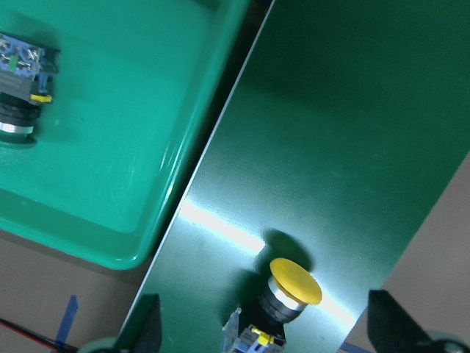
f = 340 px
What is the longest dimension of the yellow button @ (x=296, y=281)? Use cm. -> About 3.7 centimeters
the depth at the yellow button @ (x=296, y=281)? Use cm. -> About 21.2 centimeters
